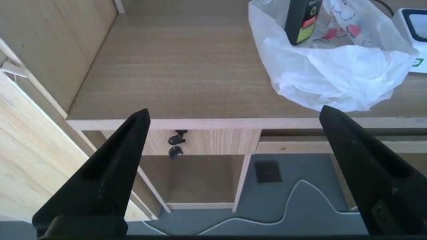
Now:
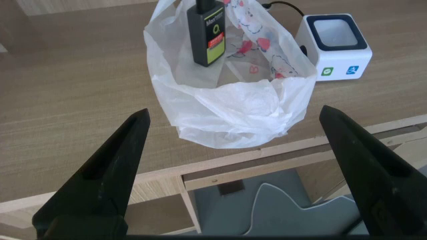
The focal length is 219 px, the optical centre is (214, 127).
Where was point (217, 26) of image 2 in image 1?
[314, 8]
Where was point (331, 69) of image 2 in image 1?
[421, 60]
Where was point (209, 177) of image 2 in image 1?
[281, 143]
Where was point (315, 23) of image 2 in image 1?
[410, 15]
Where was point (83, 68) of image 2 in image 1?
[185, 32]
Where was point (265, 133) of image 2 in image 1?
[359, 99]
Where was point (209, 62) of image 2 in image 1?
[297, 41]
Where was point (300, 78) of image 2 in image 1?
[405, 53]
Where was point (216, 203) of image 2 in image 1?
[253, 189]
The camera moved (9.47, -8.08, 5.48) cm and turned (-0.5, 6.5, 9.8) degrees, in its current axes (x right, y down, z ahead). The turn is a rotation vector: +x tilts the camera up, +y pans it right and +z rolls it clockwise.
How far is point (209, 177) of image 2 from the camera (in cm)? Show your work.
In image 1: (281, 143)
Lens distortion: small
Without the rotation = (281, 143) rotated by (0.5, -6.5, -9.8) degrees = (256, 131)
Parallax in x = 256 - 209 = 47 px
Pixels from centre = 256 - 214 = 42 px
Depth = (focal length * move right - pixels from centre * move ahead) / parallax = (219 * 9.47 - 42 * 5.48) / 47 = (2073.93 - 230.16) / 47 = 1843.77 / 47 = 39.2 cm
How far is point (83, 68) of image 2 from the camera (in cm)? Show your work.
In image 1: (185, 32)
Lens distortion: small
Without the rotation = (185, 32) rotated by (0.5, -6.5, -9.8) degrees = (143, 36)
Parallax in x = 143 - 83 = 60 px
Pixels from centre = 143 - 214 = -71 px
Depth = (focal length * move right - pixels from centre * move ahead) / parallax = (219 * 9.47 - (-71) * 5.48) / 60 = (2073.93 - (-389.08)) / 60 = 2463.01 / 60 = 41.1 cm
